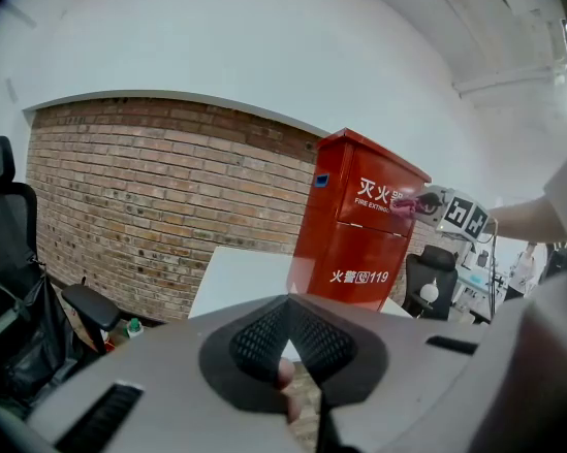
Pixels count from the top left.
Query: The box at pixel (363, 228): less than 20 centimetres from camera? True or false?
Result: false
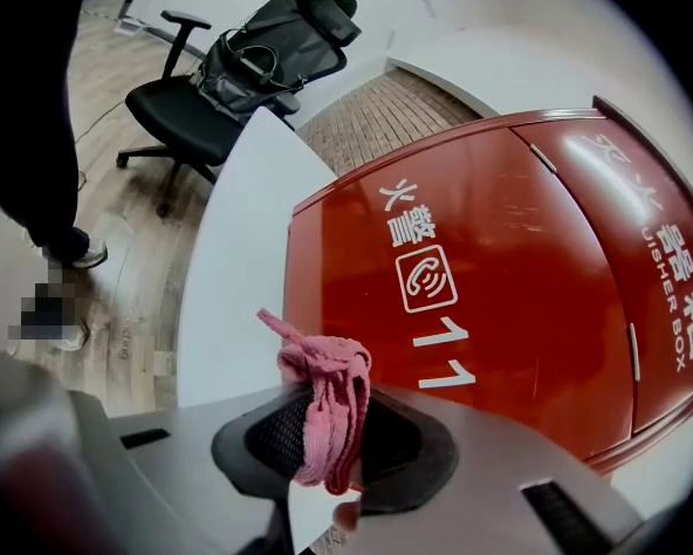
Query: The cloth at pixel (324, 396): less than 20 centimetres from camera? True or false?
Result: true
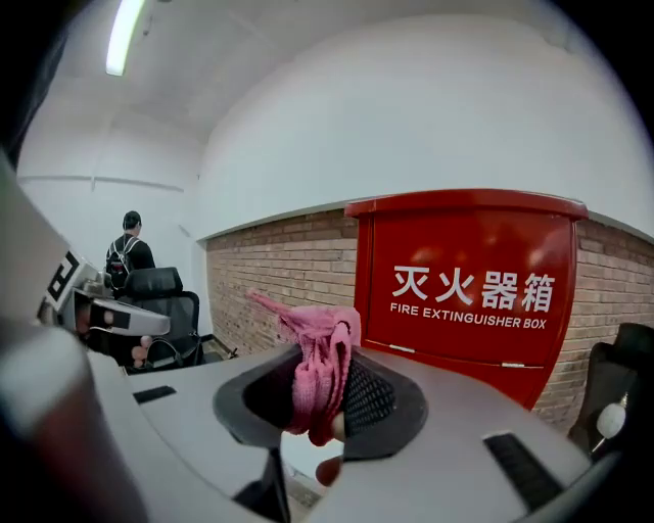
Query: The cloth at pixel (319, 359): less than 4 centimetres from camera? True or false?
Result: false
